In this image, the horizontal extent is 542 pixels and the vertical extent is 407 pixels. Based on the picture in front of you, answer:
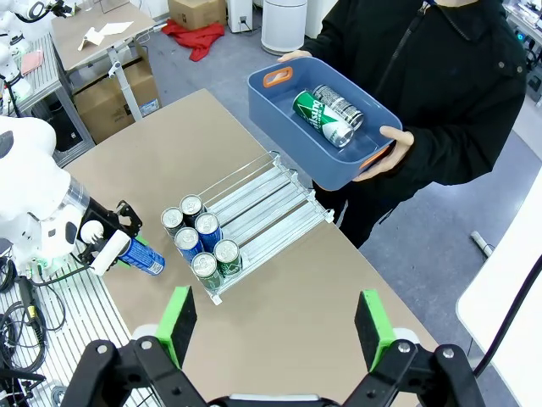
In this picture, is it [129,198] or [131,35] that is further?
[131,35]

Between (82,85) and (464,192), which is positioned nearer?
(82,85)

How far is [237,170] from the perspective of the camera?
2.889ft

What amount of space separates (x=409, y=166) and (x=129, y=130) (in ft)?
2.888

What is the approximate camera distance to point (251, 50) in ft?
8.318

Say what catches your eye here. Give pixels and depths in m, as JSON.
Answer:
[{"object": "green can", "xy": [313, 111], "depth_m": 0.580}, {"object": "dispenser", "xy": [271, 199], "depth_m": 0.833}, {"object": "tub", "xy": [339, 174], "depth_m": 0.514}]

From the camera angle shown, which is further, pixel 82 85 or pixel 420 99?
pixel 82 85

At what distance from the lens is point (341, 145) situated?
0.575m

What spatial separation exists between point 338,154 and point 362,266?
1.055 feet

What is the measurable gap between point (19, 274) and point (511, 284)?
165.2 centimetres

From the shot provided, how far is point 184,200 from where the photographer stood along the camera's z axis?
691mm

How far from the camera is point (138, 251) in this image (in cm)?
55.3

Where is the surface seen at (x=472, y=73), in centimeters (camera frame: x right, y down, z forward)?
(39.3, -26.9, 45.4)

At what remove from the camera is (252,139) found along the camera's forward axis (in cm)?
93.7

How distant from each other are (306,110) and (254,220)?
330 millimetres

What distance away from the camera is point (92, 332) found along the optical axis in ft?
2.527

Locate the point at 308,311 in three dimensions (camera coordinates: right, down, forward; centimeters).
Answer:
(9.4, 23.7, 69.9)

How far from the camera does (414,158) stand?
0.531m
